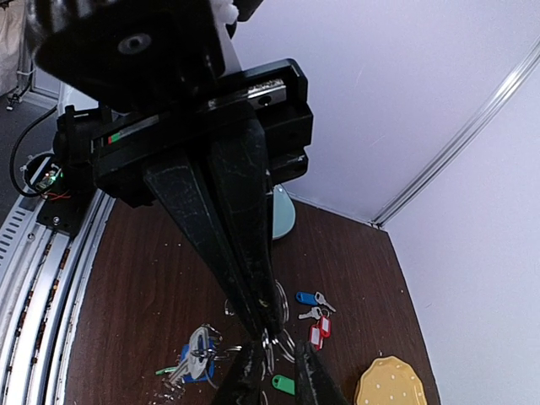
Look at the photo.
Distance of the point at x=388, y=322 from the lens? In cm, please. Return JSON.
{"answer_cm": 55}

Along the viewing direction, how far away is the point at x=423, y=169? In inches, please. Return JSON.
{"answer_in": 29}

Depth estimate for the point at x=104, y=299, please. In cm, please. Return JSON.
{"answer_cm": 32}

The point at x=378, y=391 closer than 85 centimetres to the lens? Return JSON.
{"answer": true}

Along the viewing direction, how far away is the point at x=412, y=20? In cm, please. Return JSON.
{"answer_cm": 45}

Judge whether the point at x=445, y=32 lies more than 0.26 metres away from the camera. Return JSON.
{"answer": true}

